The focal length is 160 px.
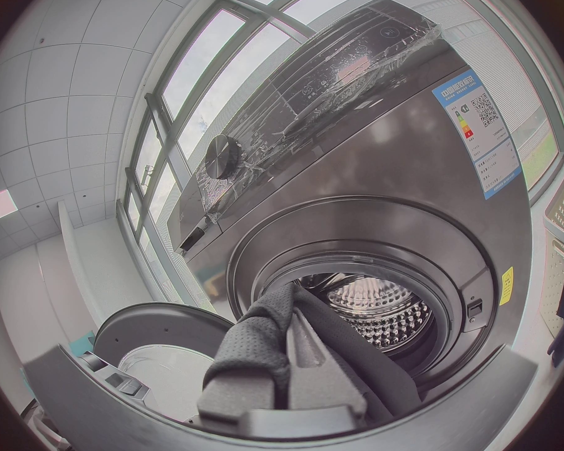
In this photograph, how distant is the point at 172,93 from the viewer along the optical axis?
3.990ft

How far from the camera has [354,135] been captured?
0.427ft

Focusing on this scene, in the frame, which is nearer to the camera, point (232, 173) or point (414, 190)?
point (414, 190)

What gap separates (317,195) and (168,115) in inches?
82.83

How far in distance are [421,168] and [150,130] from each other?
2.569 metres

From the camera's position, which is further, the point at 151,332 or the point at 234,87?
the point at 234,87

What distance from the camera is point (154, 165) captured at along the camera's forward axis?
1622mm

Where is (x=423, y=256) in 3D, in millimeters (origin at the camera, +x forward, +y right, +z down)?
(139, 152, 35)

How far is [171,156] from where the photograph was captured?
1.328 meters

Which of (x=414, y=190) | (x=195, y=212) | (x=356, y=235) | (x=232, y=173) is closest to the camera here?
(x=414, y=190)

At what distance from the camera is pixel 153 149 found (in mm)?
1567

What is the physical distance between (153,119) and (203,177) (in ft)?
6.551

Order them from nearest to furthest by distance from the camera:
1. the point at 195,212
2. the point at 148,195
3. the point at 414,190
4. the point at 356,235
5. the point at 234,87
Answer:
the point at 414,190 → the point at 356,235 → the point at 195,212 → the point at 234,87 → the point at 148,195

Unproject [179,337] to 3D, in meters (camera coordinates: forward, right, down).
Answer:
(0.246, -0.201, 0.226)

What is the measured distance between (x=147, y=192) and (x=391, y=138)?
110.16 inches

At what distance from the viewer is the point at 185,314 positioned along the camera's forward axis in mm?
266

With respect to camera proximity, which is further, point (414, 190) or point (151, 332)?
point (151, 332)

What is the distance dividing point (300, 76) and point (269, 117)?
57 mm

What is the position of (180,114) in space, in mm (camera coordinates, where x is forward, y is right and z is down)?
(1247, -1027, -1131)

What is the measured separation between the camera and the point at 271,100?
0.154 meters

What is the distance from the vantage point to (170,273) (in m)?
2.027

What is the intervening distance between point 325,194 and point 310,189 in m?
0.017

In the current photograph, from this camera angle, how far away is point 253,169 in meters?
0.184
